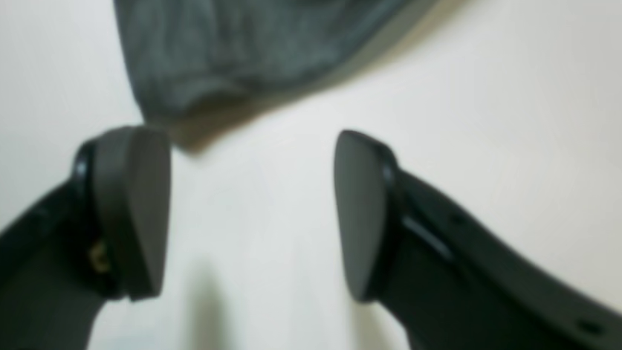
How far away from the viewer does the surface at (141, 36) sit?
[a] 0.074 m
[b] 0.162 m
b
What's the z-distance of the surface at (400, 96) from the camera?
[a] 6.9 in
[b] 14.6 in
a
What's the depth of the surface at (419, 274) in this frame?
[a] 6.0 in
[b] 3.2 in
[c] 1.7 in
b
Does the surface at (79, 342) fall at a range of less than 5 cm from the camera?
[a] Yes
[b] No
b
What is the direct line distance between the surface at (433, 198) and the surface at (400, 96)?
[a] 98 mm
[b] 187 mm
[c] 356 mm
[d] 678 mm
a
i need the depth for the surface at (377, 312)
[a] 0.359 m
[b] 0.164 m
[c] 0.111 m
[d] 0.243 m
b
